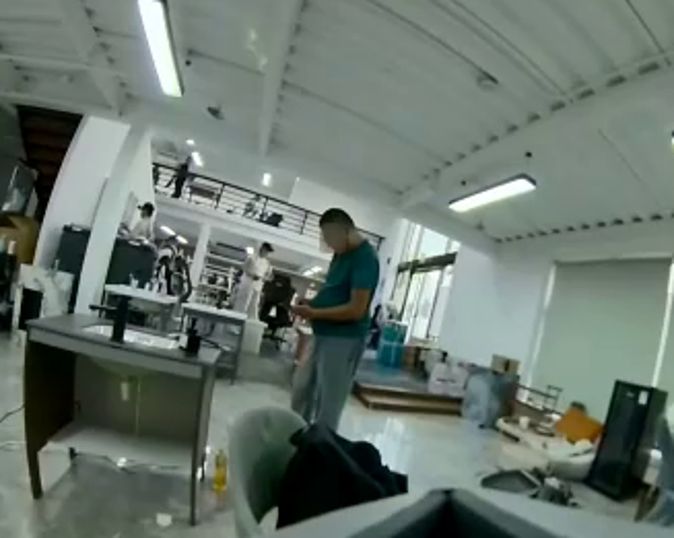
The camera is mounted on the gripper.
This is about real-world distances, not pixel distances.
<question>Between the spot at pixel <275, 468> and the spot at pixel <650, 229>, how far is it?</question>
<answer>around 4.07 metres</answer>
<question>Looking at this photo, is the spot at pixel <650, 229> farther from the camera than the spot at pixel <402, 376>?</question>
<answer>no</answer>
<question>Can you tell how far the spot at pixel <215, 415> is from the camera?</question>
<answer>around 2.51 metres</answer>
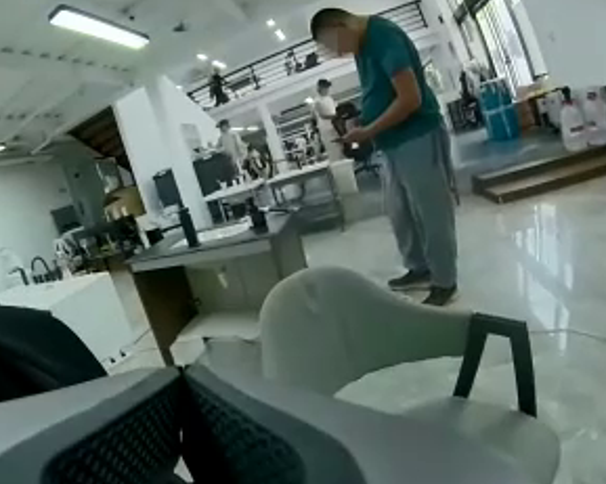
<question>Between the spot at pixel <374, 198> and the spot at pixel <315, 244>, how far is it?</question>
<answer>around 0.97 metres</answer>
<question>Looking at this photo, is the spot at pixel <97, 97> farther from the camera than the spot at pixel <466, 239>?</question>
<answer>yes</answer>
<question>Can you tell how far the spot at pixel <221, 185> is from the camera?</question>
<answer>around 4.24 metres</answer>
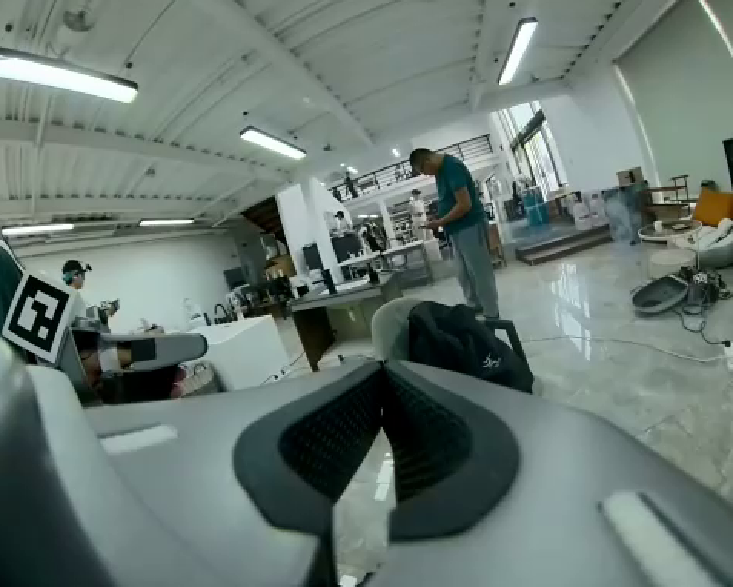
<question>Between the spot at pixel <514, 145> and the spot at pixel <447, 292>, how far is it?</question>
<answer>around 4.52 metres</answer>
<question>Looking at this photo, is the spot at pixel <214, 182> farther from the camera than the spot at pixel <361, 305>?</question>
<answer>yes</answer>
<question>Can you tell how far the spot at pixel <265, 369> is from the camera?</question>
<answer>around 2.29 metres</answer>
